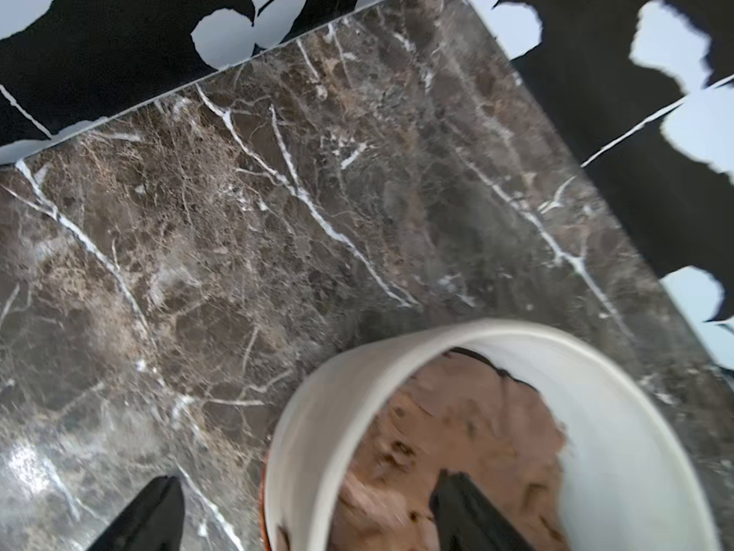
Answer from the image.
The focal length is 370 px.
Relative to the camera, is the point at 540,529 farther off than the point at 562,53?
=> nope
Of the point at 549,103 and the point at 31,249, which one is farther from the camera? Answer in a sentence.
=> Of the point at 31,249 and the point at 549,103, the one farther from the camera is the point at 549,103.
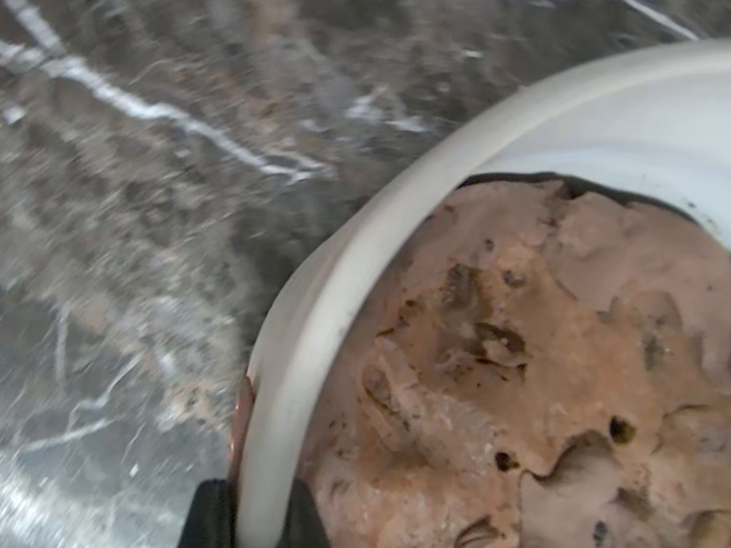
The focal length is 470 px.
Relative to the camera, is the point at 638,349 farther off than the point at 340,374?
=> yep
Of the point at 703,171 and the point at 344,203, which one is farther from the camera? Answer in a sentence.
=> Of the point at 344,203 and the point at 703,171, the one farther from the camera is the point at 344,203.
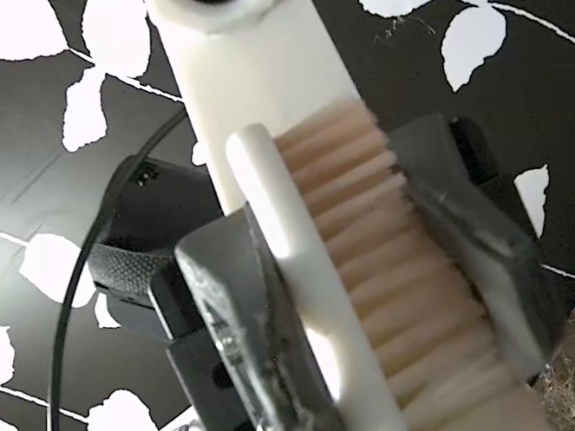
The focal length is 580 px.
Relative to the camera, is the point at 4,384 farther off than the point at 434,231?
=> yep
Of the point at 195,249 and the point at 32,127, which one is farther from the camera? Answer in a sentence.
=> Of the point at 32,127 and the point at 195,249, the one farther from the camera is the point at 32,127.
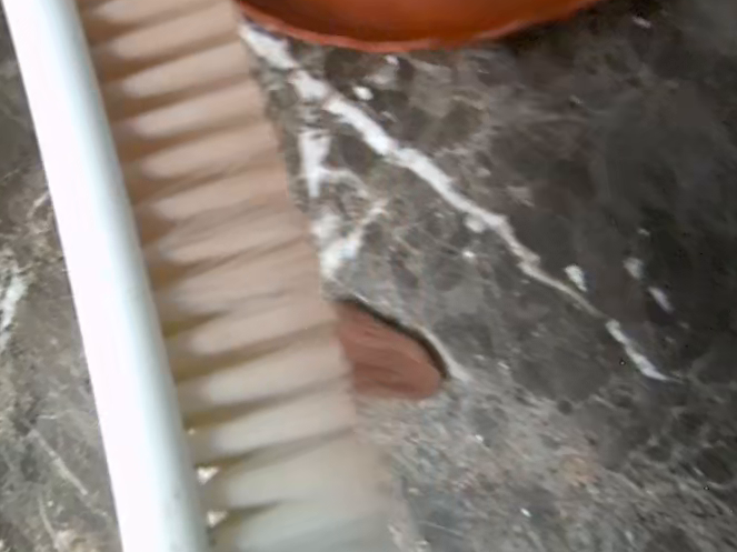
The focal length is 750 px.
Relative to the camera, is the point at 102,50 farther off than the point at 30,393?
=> nope
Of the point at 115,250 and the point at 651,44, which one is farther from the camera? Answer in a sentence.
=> Of the point at 651,44 and the point at 115,250, the one farther from the camera is the point at 651,44.
